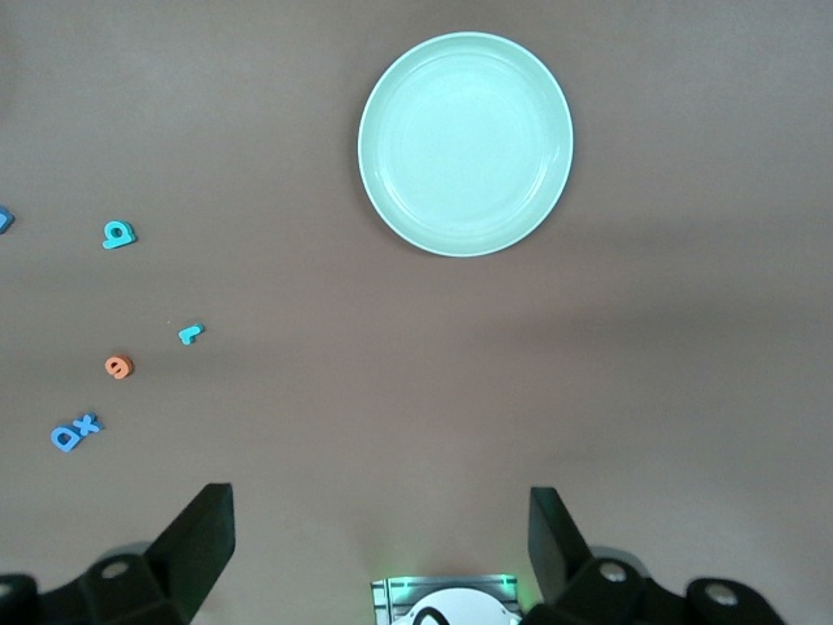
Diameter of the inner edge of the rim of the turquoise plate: 188 mm
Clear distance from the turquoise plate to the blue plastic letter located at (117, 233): 243 mm
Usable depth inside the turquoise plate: 20 mm
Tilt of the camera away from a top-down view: 20°
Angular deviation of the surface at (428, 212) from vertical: 82°
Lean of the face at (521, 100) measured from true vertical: 77°
